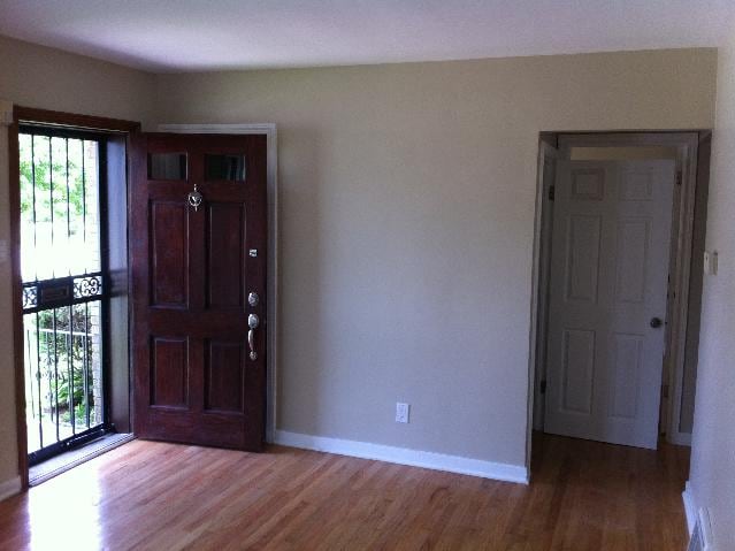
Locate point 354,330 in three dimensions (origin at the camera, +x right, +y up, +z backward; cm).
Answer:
(-8, -33, -416)

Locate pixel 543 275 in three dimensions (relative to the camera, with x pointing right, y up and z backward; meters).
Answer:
(1.15, 0.00, -4.47)

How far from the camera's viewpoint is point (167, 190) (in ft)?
13.7

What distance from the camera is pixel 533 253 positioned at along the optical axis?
374 centimetres

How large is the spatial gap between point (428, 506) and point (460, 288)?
120 cm

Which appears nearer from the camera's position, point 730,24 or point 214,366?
point 730,24

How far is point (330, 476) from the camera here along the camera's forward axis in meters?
3.91

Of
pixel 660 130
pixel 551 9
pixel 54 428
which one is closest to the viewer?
pixel 551 9

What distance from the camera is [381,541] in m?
3.18

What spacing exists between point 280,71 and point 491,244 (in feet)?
5.41

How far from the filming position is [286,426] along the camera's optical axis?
4387 millimetres

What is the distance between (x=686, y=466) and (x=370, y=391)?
6.37 ft

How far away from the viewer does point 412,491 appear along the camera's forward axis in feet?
12.2

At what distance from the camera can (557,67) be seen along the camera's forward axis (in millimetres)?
3599

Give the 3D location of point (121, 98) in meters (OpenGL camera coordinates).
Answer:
(-1.50, 1.08, -4.18)

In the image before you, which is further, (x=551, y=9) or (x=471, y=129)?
(x=471, y=129)

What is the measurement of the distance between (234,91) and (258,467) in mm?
2292

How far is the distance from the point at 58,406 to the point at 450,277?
249 cm

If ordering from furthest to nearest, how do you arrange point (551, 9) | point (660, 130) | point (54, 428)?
point (54, 428) → point (660, 130) → point (551, 9)

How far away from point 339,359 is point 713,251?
2142 mm

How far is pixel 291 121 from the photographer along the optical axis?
416 centimetres

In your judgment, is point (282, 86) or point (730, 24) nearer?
point (730, 24)

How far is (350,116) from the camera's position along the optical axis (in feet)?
13.2
